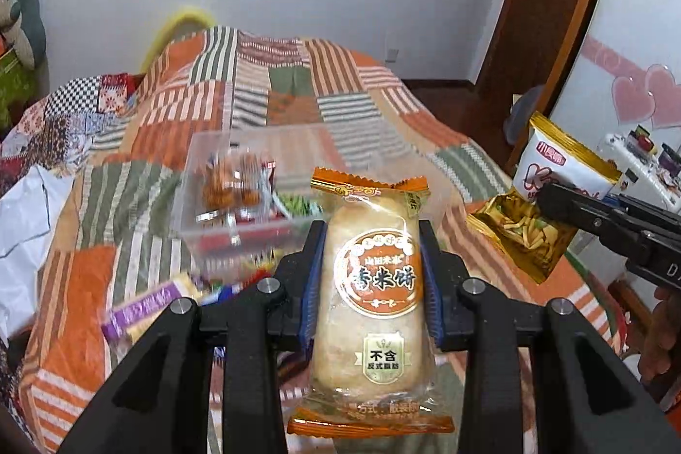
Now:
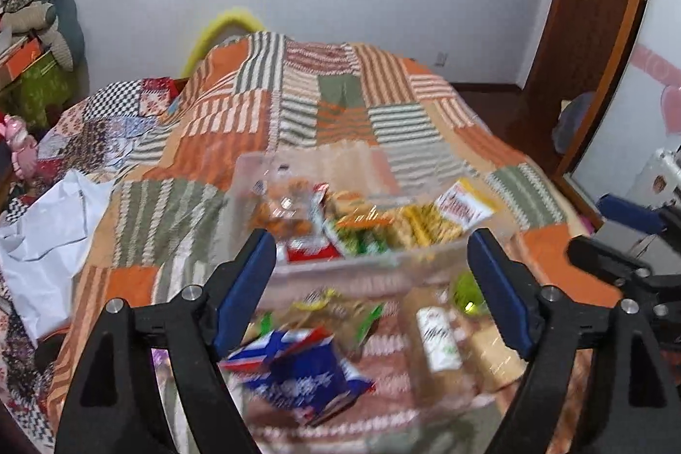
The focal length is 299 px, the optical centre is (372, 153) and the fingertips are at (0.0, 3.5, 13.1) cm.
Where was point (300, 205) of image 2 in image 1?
[249, 176]
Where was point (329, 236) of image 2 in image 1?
[277, 205]
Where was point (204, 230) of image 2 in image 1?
[160, 207]
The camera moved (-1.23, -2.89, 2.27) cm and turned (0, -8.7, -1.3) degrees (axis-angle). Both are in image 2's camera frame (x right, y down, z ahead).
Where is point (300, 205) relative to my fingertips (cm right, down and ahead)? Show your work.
In image 1: (249, 176)
Lens distortion: small
Corrected for the turn = (249, 176) rotated by (0, 8.7, 1.3) degrees = (299, 173)
Disparity in y = 173 − 205 = -32 px
Pixels from centre = 173 − 153 = 20 px
Depth = (focal length × move down − pixels from centre × move ahead) / disparity = (299 × (-2.89) − 20 × 2.27) / (-32) = (-864.11 − 45.4) / (-32) = -909.51 / (-32) = 28.4 cm
Right of the camera ≈ -7.1 cm
Down from the camera ≈ 5.1 cm
From the fingertips = (right, down, depth) − fingertips = (-7.1, 5.1, 28.4) − (0.0, 3.5, 13.1) = (-7.1, 1.6, 15.3) cm
Between the fingers? no
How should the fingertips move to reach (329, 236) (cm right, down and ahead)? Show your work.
In image 1: (277, 205)
Lens distortion: small
Corrected for the turn = (277, 205) rotated by (0, 8.7, 1.3) degrees = (324, 202)
Disparity in y = 202 − 236 = -34 px
Pixels from centre = 202 − 153 = 49 px
Depth = (focal length × move down − pixels from centre × move ahead) / disparity = (299 × (-2.89) − 49 × 2.27) / (-34) = (-864.11 − 111.23) / (-34) = -975.34 / (-34) = 28.7 cm
Right of the camera ≈ -4.3 cm
Down from the camera ≈ 8.2 cm
From the fingertips = (right, down, depth) − fingertips = (-4.3, 8.2, 28.7) − (0.0, 3.5, 13.1) = (-4.3, 4.7, 15.6) cm
Between the fingers? no
